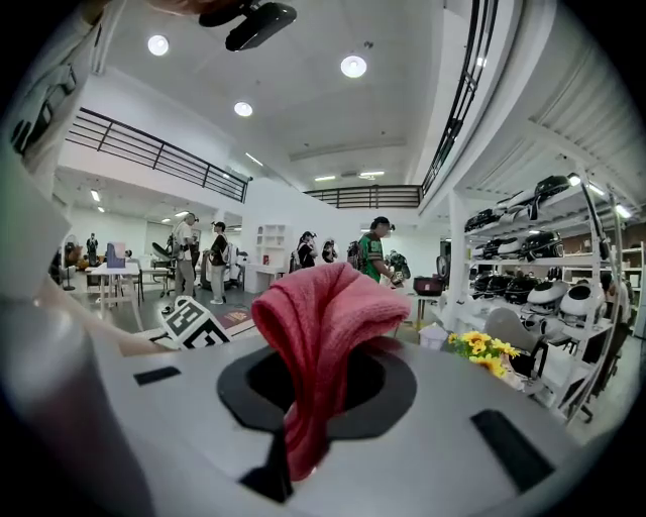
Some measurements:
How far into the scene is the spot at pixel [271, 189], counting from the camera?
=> Somewhere near 4181 millimeters.
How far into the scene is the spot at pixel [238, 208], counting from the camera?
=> Somewhere near 4479 millimeters.
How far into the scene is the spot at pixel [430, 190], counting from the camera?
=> Somewhere near 2942 millimeters.
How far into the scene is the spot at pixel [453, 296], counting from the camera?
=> Somewhere near 1847 millimeters.
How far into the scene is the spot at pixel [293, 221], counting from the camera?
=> Somewhere near 3896 millimeters.
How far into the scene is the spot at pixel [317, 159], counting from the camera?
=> Somewhere near 6274 millimeters.
